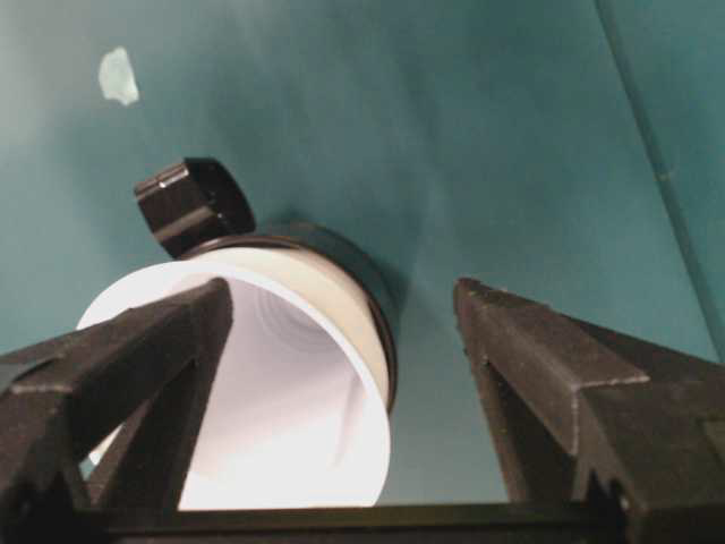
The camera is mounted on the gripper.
> How long is the small pale scrap at (x=117, y=79), as best you can tell, in centimeters? A rough figure will do.
approx. 2 cm
> Before the grasp: does the small pale scrap at (x=117, y=79) fit within a 3 cm grip aperture? Write 1 for yes and 0 for no.
1
